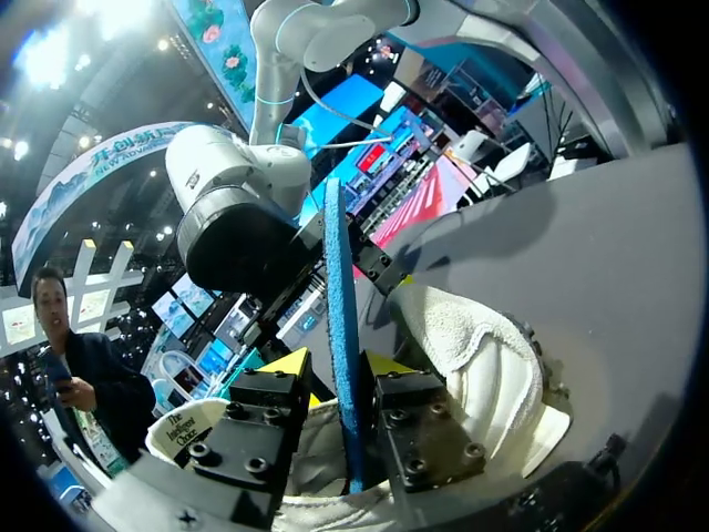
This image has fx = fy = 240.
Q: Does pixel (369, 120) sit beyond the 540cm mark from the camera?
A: no
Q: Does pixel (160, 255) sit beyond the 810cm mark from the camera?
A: no
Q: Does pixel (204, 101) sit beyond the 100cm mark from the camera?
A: yes
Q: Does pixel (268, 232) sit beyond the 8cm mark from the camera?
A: yes
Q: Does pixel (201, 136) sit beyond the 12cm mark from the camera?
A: yes
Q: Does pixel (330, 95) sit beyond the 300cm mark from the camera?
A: no
